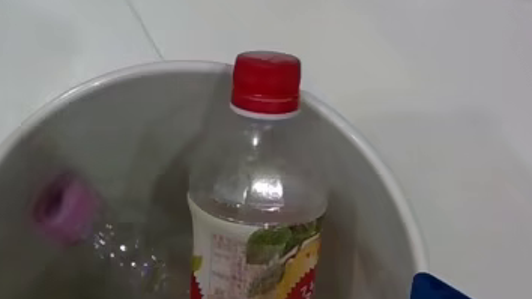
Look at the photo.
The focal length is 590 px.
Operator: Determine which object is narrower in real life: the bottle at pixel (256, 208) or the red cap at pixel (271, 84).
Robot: the red cap
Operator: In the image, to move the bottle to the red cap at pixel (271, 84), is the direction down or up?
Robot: up
